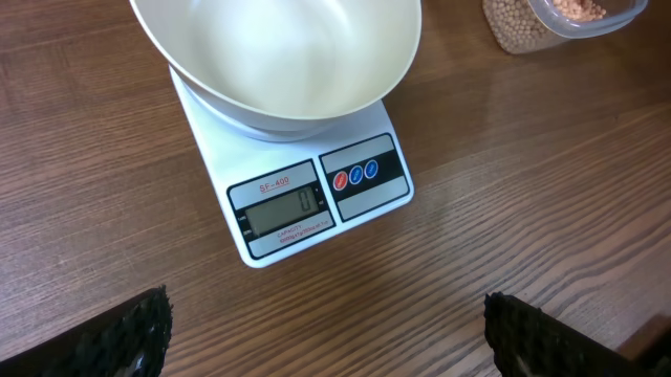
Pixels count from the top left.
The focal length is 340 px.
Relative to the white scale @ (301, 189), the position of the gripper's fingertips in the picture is lower.
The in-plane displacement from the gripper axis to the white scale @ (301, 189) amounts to 26mm to the left and 40mm down.
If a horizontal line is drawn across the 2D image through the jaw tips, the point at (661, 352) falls below it.
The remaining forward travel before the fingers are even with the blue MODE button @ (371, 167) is 186mm.
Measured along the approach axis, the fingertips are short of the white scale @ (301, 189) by 159mm.
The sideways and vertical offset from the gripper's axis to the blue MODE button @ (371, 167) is 29mm to the right and 34mm down.
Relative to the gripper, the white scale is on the left.
